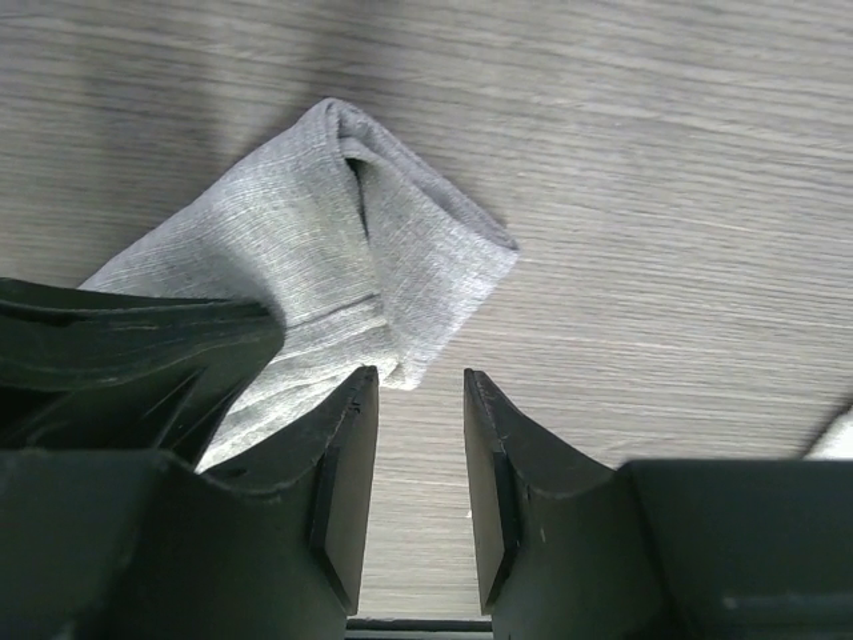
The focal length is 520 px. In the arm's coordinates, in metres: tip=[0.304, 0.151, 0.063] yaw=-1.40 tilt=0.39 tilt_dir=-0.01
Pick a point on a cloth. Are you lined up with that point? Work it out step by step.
Cloth: at (333, 227)
Spot straight below the gripper: (415, 344)
Offset right in the image: about -0.024 m
Offset up in the image: about 0.037 m
Image right, in the arm's axes = (cos(yaw), sin(yaw)) = (cos(-1.40), sin(-1.40)) = (0.170, -0.985)
Image up, in the arm's axes = (-sin(yaw), cos(yaw)) = (0.985, 0.170)
Move = offset right * image right + offset up * image up = -0.024 * (0.170, -0.985) + 0.037 * (0.985, 0.170) = (0.032, 0.030) m
Target = tip + move = (0.304, 0.151) + (0.032, 0.030) = (0.336, 0.181) m
Length of the move = sqrt(0.032^2 + 0.030^2) = 0.044 m
Lined up (within 0.02 m)? 0.044 >= 0.02, so no
